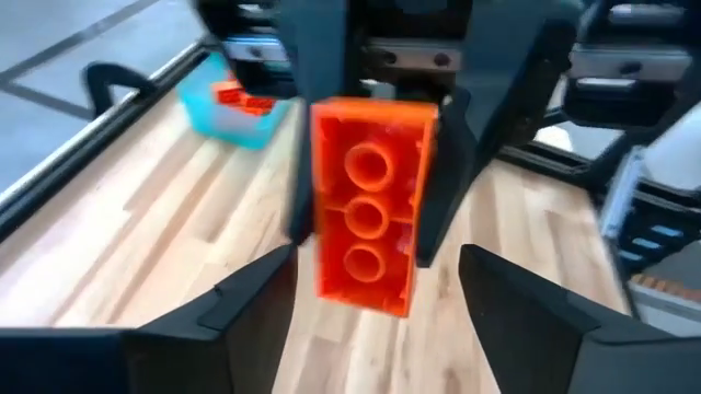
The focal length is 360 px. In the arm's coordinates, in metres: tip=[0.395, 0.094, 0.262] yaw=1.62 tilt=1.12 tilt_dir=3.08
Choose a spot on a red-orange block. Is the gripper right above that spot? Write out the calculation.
Red-orange block: at (370, 132)
Going straight down, the gripper lands at: (385, 261)
Offset right in the picture ~ -0.013 m
Offset up in the picture ~ 0.021 m
Picture right, in the arm's axes = (cos(yaw), sin(yaw)) = (cos(1.62), sin(1.62)) = (-0.049, 0.999)
Picture up, in the arm's axes = (-sin(yaw), cos(yaw)) = (-0.999, -0.049)
Move = offset right * picture right + offset up * picture up = -0.013 * (-0.049, 0.999) + 0.021 * (-0.999, -0.049) = (-0.020, -0.014) m
Target = tip + move = (0.395, 0.094) + (-0.020, -0.014) = (0.375, 0.080) m
Distance to move = sqrt((-0.020)**2 + (-0.014)**2) = 0.024 m
Lined up (within 0.02 m)? 0.024 >= 0.02, so no
